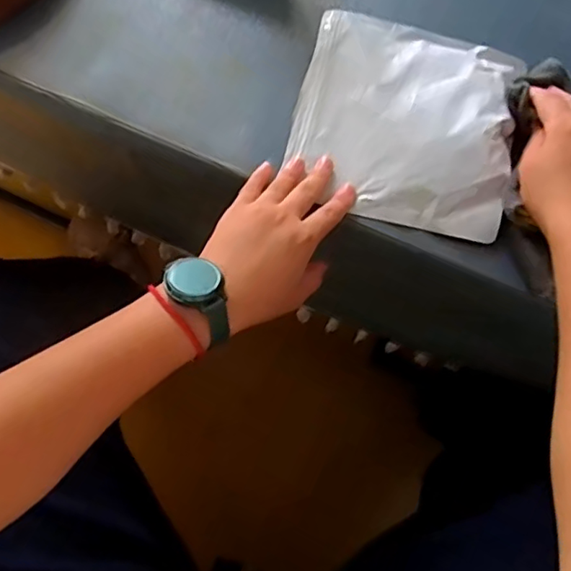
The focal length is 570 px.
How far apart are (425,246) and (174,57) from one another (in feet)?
0.880

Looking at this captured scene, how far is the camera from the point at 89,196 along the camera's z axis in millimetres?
594

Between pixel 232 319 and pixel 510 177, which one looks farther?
pixel 510 177

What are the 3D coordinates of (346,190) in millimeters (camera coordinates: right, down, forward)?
(49, -77, 460)

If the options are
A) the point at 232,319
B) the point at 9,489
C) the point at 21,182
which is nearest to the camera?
the point at 9,489

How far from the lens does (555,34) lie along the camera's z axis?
0.547 meters

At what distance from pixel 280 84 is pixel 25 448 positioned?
0.341 m

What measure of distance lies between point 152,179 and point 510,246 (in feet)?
0.998

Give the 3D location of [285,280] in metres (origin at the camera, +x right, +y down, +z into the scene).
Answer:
(0.000, -0.004, 0.403)

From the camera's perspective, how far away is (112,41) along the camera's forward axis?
0.498m

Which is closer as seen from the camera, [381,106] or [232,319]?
[232,319]

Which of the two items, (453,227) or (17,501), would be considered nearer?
(17,501)

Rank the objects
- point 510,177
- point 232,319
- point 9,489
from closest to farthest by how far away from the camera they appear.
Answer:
point 9,489 < point 232,319 < point 510,177

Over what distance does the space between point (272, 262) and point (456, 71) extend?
24.2 centimetres

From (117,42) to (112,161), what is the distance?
0.102 metres

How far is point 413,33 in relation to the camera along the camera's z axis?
494 millimetres

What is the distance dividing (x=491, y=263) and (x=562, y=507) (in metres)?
0.200

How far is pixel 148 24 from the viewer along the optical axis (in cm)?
50.3

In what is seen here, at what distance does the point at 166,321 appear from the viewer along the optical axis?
35.7 centimetres

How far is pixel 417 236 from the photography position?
0.465m

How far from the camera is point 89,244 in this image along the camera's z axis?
93.3cm

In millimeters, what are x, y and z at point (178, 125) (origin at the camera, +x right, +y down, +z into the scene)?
(-89, -133, 475)

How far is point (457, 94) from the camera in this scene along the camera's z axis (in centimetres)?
47.0
